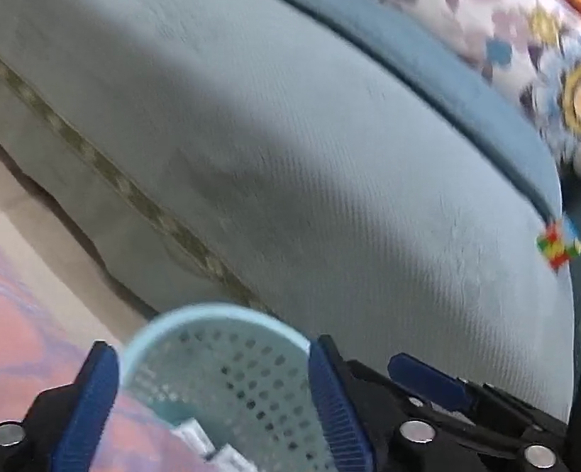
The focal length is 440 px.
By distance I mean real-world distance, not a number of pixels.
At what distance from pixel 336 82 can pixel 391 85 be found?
144mm

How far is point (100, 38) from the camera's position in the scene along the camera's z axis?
0.481 metres

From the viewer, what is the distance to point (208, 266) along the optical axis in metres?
0.571

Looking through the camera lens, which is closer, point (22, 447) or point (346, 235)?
point (22, 447)

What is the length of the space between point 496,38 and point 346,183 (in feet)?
2.044

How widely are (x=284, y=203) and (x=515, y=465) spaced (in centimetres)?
42.4

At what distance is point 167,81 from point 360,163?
0.786ft

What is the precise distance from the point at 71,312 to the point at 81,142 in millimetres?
264

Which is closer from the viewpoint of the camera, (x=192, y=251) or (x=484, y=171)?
(x=192, y=251)

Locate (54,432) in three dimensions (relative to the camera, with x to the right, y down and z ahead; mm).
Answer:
(-44, 38, 68)

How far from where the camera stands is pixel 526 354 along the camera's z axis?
1.483 ft

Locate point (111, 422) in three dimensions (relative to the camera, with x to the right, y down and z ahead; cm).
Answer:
(-7.9, 8.6, 17.5)

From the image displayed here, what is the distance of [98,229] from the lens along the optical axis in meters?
0.635

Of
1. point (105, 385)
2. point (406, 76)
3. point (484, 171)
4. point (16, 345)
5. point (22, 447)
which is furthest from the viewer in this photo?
point (406, 76)

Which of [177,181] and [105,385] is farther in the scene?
[177,181]

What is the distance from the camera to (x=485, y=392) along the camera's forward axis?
9.21 inches

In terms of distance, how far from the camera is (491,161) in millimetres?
707

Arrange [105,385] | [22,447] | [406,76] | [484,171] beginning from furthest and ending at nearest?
[406,76]
[484,171]
[105,385]
[22,447]

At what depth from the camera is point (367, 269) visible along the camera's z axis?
0.474 meters

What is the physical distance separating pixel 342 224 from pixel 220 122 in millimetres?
173

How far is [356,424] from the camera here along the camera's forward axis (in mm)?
86

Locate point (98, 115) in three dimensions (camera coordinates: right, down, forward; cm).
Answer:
(-25.6, -16.6, 53.6)

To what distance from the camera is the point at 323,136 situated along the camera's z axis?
1.554 feet
